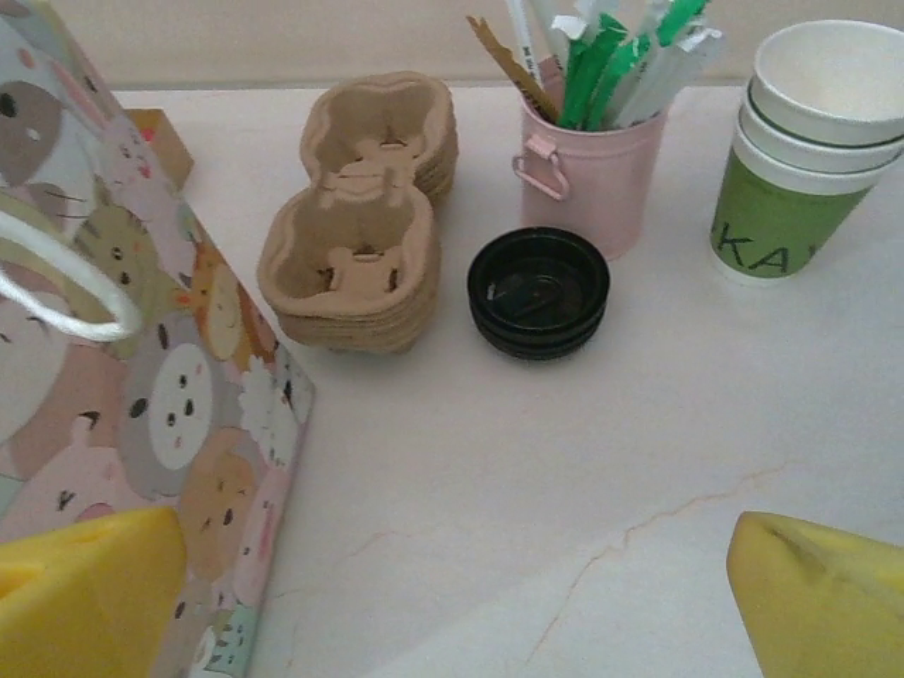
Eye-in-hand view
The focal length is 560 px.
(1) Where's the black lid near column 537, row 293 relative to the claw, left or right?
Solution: I'd say right.
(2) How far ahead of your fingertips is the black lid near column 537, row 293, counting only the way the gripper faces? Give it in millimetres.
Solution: 275 mm from the fingertips.
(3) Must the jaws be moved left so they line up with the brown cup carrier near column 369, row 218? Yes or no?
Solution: Yes.
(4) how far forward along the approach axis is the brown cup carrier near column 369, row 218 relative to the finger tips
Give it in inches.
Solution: 11.6 in from the fingertips.
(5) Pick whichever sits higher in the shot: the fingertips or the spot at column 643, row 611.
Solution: The fingertips are higher in the shot.
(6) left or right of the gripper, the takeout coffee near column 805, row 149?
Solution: That's right.
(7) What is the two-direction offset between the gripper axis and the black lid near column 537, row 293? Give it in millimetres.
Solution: The sideways and vertical offset from the gripper's axis to the black lid near column 537, row 293 is 54 mm to the right and 66 mm down.
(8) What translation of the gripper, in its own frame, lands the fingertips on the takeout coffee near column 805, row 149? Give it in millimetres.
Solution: Move 178 mm to the right, 33 mm up and 227 mm forward.
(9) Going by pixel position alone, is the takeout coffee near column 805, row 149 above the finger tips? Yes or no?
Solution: Yes.
